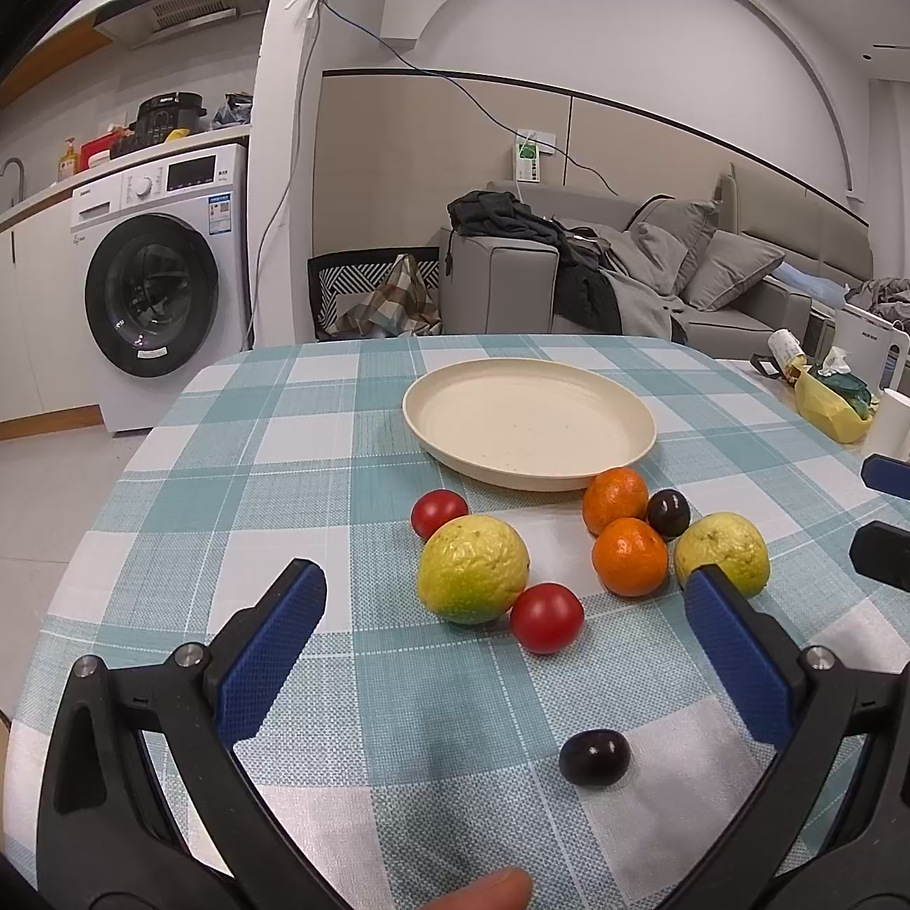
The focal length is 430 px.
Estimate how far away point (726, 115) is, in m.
1.553
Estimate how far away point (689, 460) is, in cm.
32.8
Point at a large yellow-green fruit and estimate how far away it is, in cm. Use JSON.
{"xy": [474, 561], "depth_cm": 16.7}
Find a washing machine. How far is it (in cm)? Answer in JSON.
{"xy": [159, 244], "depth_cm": 81.1}
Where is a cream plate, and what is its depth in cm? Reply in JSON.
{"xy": [506, 421], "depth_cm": 35.1}
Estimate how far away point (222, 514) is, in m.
0.228
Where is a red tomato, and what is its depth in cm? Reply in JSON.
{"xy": [549, 617], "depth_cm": 16.5}
